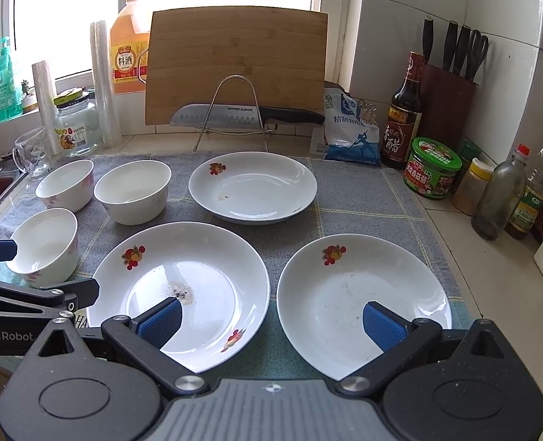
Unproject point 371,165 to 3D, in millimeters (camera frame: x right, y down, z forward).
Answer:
(201, -111, 535)

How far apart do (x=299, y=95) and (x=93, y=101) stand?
0.469m

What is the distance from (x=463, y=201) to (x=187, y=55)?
0.597 meters

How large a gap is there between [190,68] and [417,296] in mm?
541

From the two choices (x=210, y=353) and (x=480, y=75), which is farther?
(x=480, y=75)

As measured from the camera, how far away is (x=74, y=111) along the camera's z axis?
0.473m

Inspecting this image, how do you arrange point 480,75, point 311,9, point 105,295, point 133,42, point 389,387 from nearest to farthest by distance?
point 389,387, point 105,295, point 480,75, point 133,42, point 311,9

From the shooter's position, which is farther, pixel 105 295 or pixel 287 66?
pixel 287 66

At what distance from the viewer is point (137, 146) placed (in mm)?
561

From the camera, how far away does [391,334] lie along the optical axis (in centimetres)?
9.8

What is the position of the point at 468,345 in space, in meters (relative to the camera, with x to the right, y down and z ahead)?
(0.057, 0.035, 0.061)

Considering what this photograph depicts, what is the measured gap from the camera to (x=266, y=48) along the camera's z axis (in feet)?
1.571

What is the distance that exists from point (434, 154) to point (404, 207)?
0.398ft

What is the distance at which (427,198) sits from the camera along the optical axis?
46.5 centimetres

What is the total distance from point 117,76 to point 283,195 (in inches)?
19.50

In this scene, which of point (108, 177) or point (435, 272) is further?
point (108, 177)

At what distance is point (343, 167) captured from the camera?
518mm

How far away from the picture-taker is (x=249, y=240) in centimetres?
34.9

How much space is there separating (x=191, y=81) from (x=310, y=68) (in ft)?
0.770

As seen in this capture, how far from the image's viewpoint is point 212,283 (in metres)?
0.286

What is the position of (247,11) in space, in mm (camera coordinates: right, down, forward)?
(-47, -418, 446)

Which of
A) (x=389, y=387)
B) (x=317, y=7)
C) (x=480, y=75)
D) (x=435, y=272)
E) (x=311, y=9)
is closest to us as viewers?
(x=389, y=387)

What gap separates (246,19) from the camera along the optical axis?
45.3 cm
